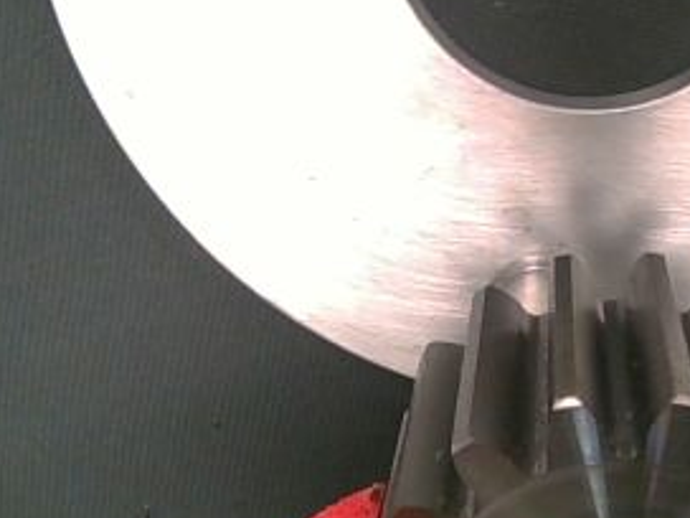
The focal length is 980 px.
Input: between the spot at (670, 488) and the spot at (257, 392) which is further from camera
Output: the spot at (257, 392)
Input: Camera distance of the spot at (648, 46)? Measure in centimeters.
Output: Close to 12.4 cm.
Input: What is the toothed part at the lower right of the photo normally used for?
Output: It meshes with other toothed parts to pass on turning motion in a machine.
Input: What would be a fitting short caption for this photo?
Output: Metal gear beside a shiny ring-shaped disc
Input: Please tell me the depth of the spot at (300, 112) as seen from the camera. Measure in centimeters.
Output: The depth is 13.3 cm.
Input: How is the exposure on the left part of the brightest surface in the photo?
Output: Overexposed, washed out to white
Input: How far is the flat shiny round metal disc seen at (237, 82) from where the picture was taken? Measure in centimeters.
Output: Approximately 13.3 cm.
